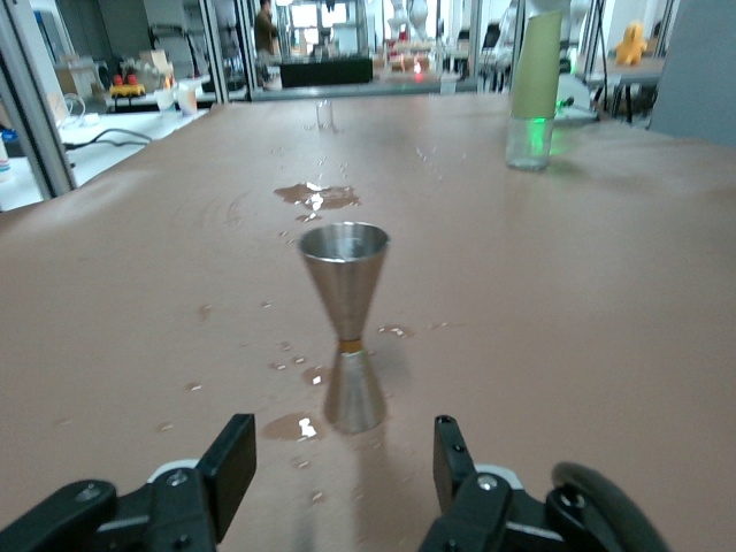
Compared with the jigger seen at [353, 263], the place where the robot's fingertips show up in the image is lower.
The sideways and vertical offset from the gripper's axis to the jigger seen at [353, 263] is 0.001m to the right and 0.065m up.
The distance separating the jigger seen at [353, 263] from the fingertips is 0.089m.
